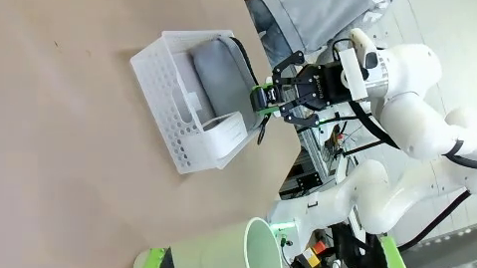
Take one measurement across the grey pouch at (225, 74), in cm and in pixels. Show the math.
Actual size ~ 19.0 cm
Edges: (212, 40), (248, 131)
Size in pixels = sqrt((248 - 212)**2 + (131 - 40)**2) = 98 px
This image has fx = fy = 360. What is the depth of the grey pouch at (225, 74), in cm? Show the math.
Distance = focal length * actual size / size in pixels = 360 * 19.0 / 98 = 69.8 cm
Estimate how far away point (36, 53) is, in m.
0.349
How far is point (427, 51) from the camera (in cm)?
57.0
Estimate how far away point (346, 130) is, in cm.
307.4
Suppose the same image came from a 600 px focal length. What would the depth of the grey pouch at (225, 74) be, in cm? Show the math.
Distance = focal length * actual size / size in pixels = 600 * 19.0 / 98 = 116.3 cm
